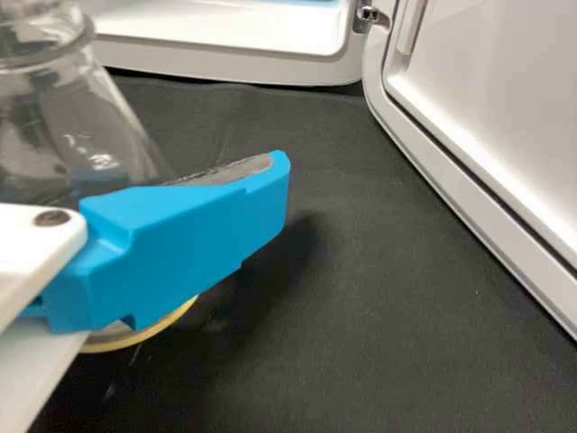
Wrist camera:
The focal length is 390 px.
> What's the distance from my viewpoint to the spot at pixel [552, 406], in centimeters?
14.1 cm.
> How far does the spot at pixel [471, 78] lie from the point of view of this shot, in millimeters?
180 mm.
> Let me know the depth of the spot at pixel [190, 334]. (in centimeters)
15.6 cm.
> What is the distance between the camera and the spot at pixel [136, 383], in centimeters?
14.3 cm.
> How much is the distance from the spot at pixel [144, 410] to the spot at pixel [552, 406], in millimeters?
143 mm.
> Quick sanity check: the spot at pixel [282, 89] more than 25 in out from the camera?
No.
